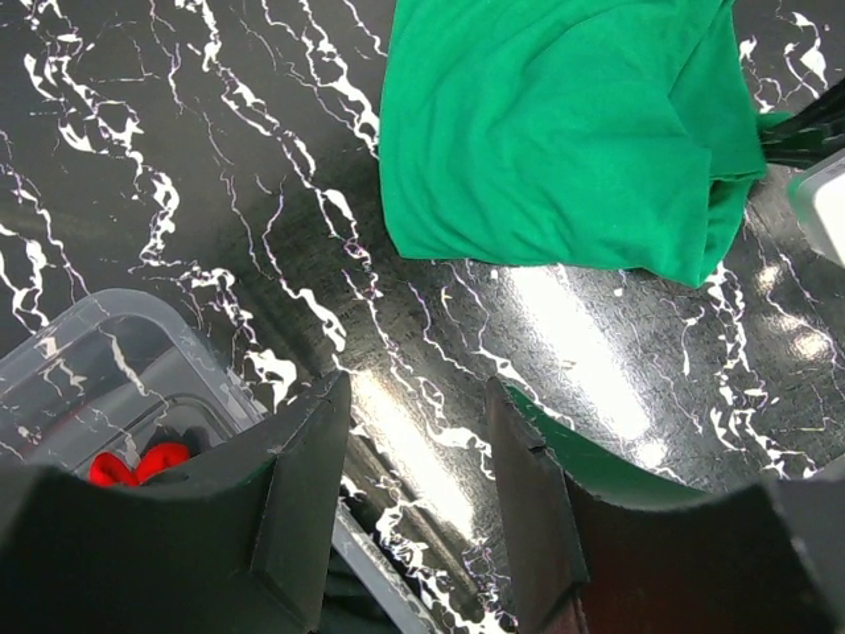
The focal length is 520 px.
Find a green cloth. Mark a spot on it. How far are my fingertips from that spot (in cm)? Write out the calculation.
Where the fingertips would meet: at (417, 388), depth ≈ 14.9 cm
Green cloth: at (578, 132), depth ≈ 31.0 cm
Forward = object depth - fingertip depth = 31.0 - 14.9 = 16.1 cm
Right of the fingertips ≈ 9.5 cm
Down from the fingertips ≈ -13.4 cm
Straight-line distance = √(forward² + right² + down²) = √(16.1² + 9.5² + (-13.4)²) = 23.0 cm
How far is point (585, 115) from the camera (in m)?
0.31
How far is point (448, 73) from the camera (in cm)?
34.2
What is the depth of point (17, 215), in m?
0.37
